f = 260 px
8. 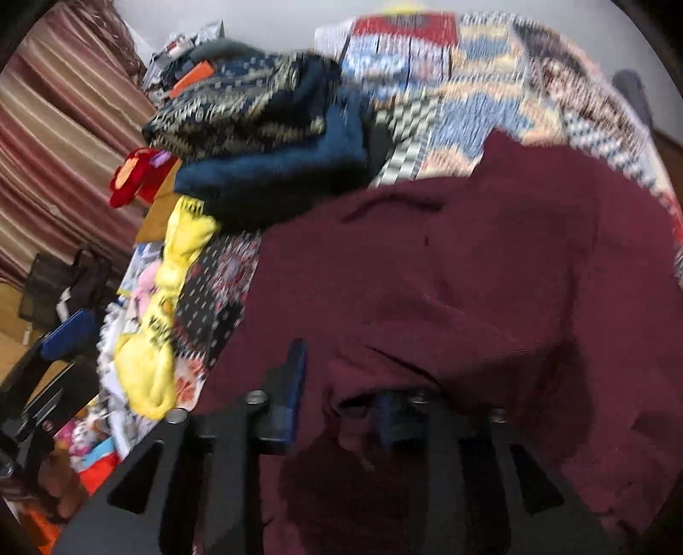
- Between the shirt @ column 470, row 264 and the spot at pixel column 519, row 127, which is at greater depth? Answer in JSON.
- {"answer": "spot at pixel column 519, row 127"}
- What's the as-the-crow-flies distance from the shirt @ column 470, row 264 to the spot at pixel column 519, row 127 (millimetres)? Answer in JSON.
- {"answer_mm": 196}
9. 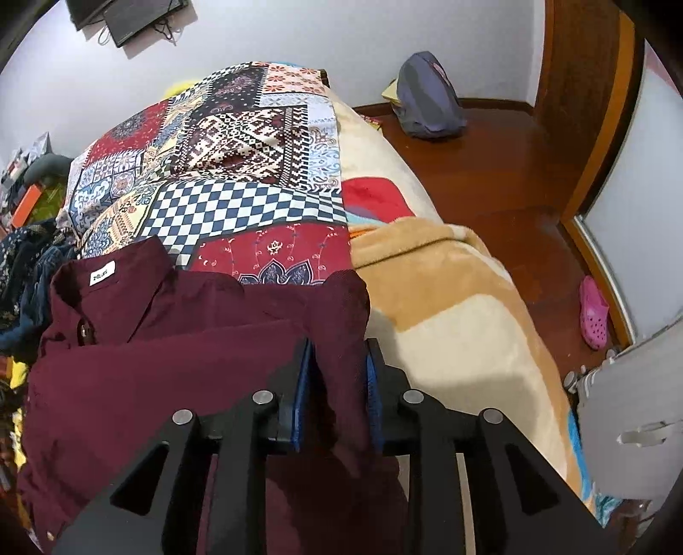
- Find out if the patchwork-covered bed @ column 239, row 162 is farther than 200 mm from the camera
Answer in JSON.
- {"answer": true}
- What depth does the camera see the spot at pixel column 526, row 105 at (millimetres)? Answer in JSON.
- {"answer_mm": 1115}
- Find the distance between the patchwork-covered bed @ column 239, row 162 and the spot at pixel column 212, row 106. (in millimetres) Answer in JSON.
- {"answer_mm": 169}
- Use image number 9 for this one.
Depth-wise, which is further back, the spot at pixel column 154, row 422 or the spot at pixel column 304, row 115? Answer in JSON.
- {"answer": "spot at pixel column 304, row 115"}
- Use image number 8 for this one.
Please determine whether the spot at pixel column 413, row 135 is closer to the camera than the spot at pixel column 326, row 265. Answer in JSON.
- {"answer": false}
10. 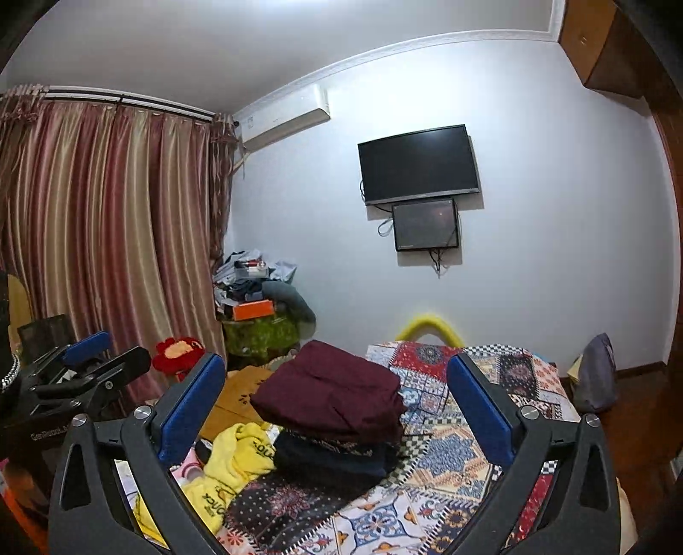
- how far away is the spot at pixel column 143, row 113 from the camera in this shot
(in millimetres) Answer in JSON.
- {"answer_mm": 1334}
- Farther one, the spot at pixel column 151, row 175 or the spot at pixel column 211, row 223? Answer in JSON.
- {"answer": "spot at pixel column 211, row 223"}
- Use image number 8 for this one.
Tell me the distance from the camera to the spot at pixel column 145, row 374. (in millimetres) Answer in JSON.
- {"answer_mm": 320}
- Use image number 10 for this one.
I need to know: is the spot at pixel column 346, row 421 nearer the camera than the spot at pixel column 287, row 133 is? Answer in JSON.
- {"answer": true}
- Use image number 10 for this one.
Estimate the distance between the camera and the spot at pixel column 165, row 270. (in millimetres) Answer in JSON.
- {"answer_mm": 1607}
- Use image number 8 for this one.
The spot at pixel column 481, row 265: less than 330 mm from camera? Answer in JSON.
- {"answer": true}
